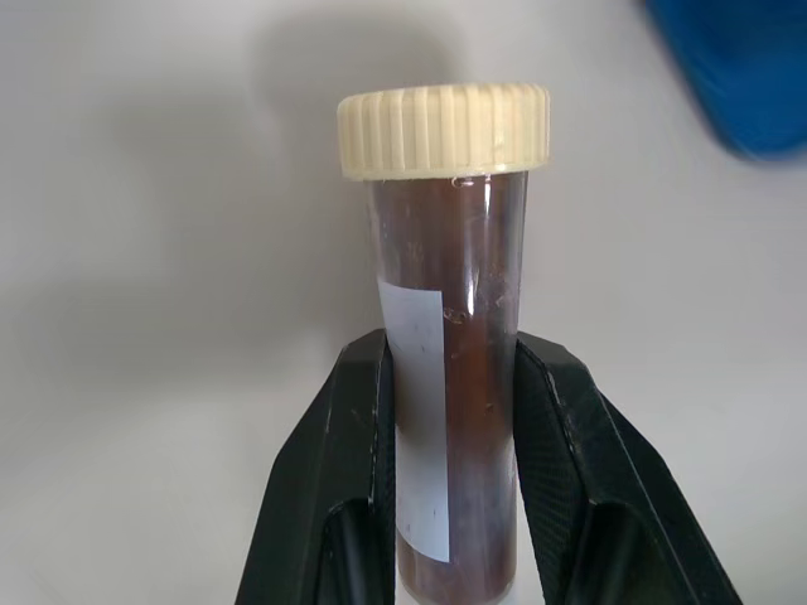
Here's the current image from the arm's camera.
How far off is the cream cap @ (458, 129) from whoever took this picture?
7.0 centimetres.
How much jaw opening does the cream cap @ (458, 129) require?
1.2 centimetres.
Estimate the actual length of the cream cap @ (458, 129).
3.2 centimetres.
